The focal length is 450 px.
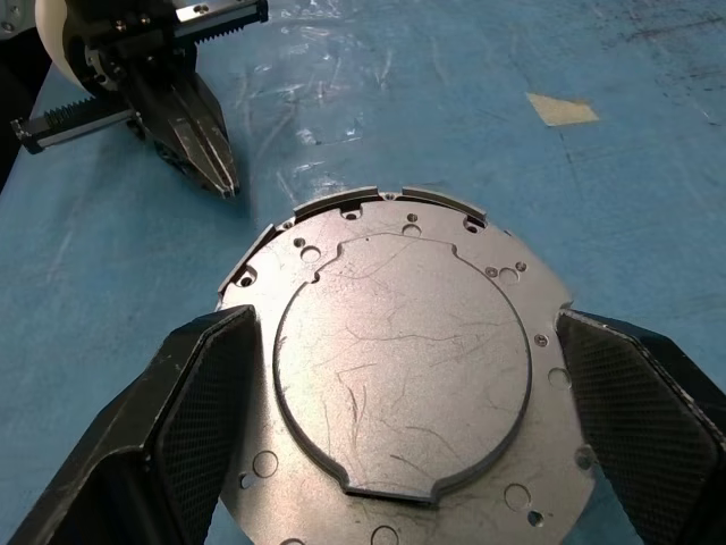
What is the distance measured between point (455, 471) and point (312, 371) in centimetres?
3.2

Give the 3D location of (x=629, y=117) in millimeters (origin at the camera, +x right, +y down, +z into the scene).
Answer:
(125, -73, 205)

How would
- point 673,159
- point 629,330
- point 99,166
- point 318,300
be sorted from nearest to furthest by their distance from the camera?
point 629,330 < point 318,300 < point 673,159 < point 99,166

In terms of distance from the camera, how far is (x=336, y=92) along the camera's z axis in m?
0.238

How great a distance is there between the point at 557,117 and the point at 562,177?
0.133 ft

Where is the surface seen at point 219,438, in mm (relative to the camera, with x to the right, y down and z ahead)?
(-24, 29, 78)

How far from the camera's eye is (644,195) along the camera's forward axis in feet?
0.581

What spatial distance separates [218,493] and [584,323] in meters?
0.075

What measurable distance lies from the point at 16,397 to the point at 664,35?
343 millimetres

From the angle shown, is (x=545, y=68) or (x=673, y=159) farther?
(x=545, y=68)

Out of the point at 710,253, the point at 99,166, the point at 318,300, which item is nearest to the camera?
the point at 318,300

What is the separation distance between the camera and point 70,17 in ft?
0.569

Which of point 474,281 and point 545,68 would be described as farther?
point 545,68

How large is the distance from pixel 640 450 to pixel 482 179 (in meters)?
0.139

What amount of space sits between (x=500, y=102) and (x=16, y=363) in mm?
236

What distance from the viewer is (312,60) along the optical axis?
25.8cm

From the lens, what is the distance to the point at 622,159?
0.190 meters

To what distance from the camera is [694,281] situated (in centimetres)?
15.4

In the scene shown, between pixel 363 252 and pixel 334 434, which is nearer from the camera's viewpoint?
pixel 334 434

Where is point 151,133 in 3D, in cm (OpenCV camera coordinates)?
(-8.2, -5.6, 17.6)

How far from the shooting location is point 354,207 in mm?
122

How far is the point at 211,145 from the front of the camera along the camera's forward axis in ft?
0.567

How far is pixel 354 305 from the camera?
3.83 inches
